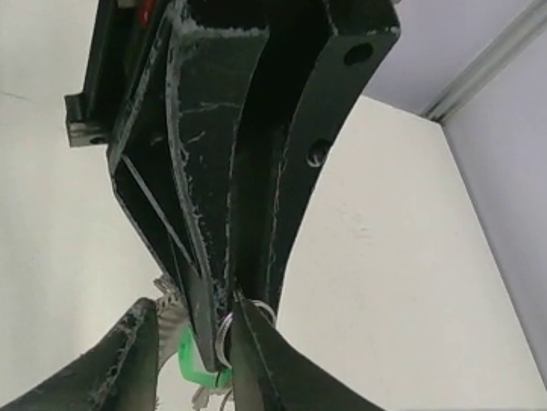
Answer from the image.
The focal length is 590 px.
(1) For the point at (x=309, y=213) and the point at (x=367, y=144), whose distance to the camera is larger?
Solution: the point at (x=367, y=144)
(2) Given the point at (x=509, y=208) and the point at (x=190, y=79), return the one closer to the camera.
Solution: the point at (x=190, y=79)
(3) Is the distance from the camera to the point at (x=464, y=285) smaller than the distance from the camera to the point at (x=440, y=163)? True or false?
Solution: true
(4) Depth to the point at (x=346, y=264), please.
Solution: 0.665 m
